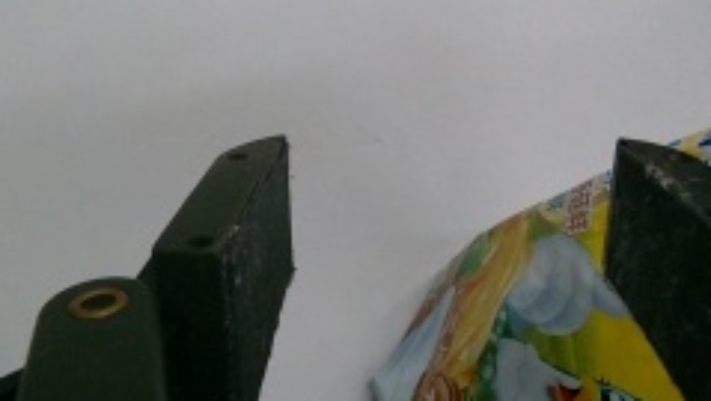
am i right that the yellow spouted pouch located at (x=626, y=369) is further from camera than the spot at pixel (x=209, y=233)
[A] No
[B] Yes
B
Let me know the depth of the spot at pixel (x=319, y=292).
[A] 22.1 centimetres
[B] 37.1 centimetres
A
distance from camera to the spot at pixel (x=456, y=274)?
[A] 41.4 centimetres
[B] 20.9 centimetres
B
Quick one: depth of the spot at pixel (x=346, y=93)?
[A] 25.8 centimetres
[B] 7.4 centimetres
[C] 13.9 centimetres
A
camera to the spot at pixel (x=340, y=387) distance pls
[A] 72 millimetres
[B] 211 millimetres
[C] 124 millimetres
B
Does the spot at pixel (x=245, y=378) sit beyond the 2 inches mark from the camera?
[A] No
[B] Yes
B
